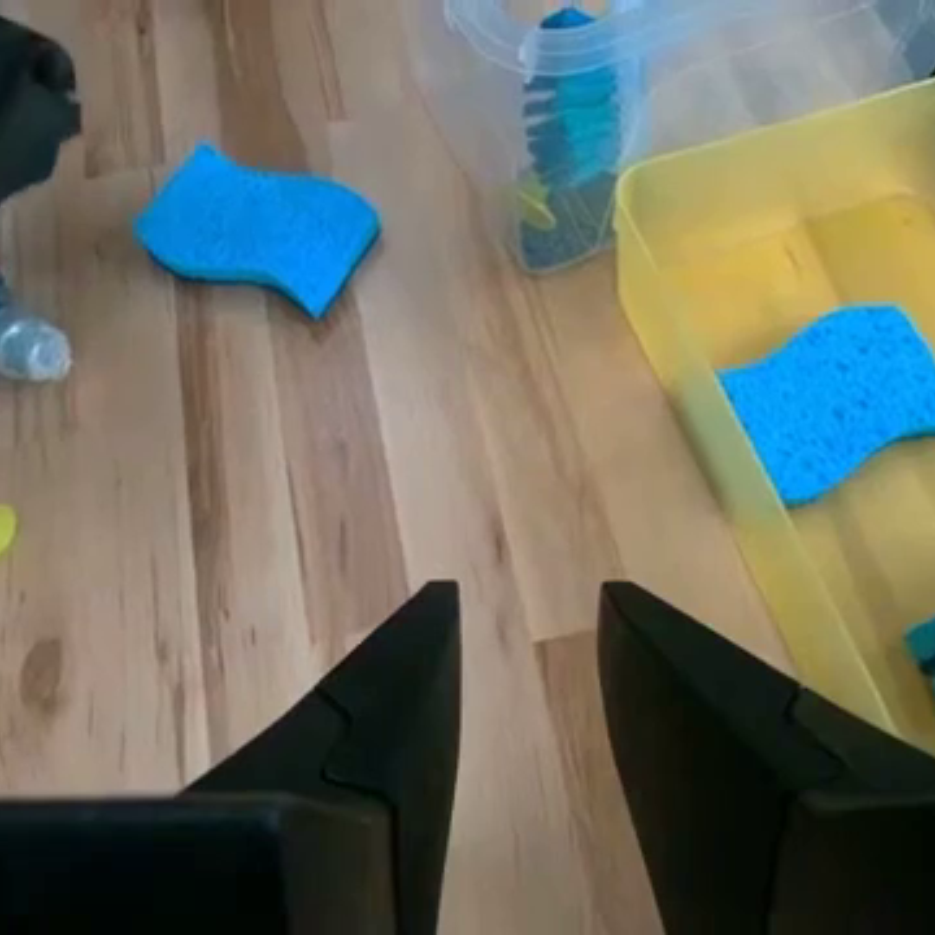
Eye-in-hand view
| depth at the yellow bin at (915, 198) (inches) | 16.3 |
| left or right from the gripper to the yellow bin at (915, 198) | right |
| left-right and up-down from the tool axis to the blue sponge at (240, 224) (inches) | 4.7 to the left, 0.9 up |
